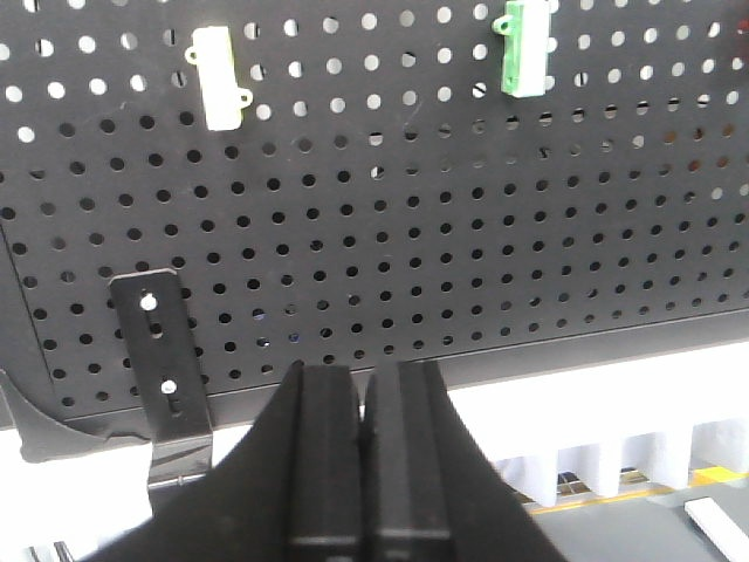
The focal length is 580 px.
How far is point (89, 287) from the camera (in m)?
0.26
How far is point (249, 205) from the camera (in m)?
0.26
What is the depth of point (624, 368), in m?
0.33
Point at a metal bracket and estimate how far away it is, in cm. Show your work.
Location: (149, 305)
Edges: (139, 392), (201, 381)
Size in pixels = sqrt((201 - 139)^2 + (392 - 381)^2) = 63 px
Real size ≈ 3.0 cm
Distance = focal length * real size / size in pixels = 580 * 3.0 / 63 = 27.6 cm
